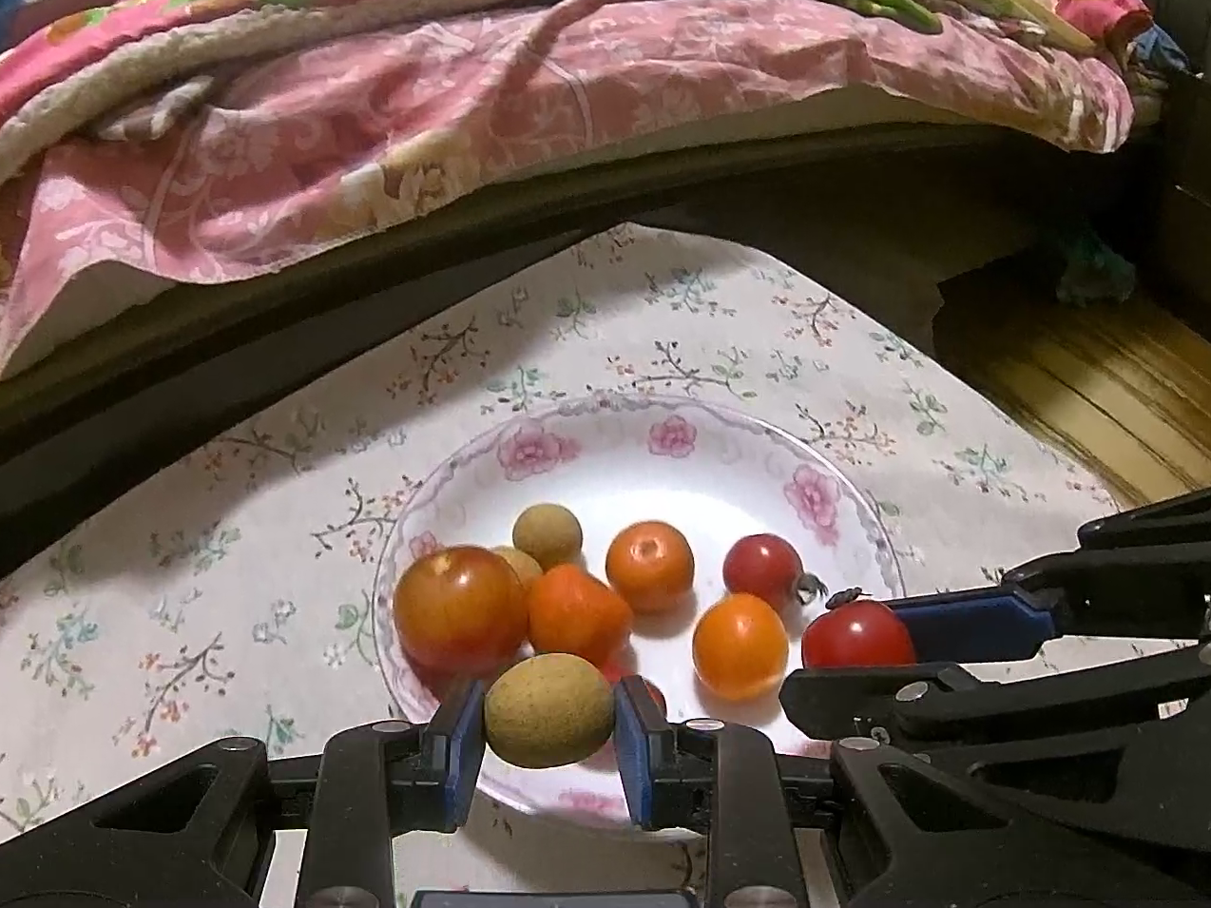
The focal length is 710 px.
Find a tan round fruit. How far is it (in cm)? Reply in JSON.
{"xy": [549, 710], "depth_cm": 14.2}
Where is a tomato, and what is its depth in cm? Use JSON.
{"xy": [460, 603], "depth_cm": 21.4}
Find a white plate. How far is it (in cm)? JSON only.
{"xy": [708, 470], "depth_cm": 29.1}
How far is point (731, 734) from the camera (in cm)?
10.6
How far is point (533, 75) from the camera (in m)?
0.32
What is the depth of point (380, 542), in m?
0.30
